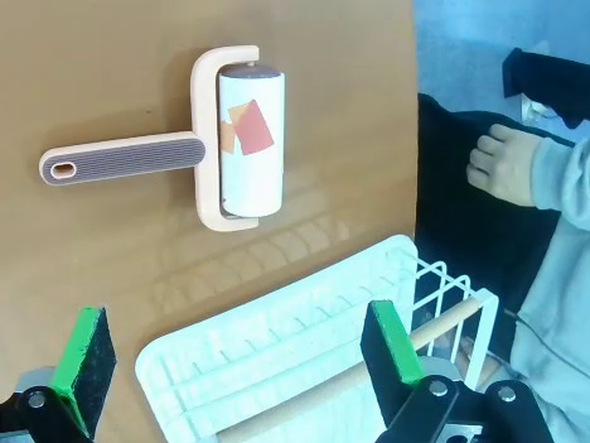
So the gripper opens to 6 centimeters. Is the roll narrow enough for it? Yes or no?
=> yes
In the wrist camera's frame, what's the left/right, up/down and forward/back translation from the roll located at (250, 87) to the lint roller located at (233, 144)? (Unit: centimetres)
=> left by 1.0 centimeters, down by 3.4 centimeters, forward by 1.9 centimeters
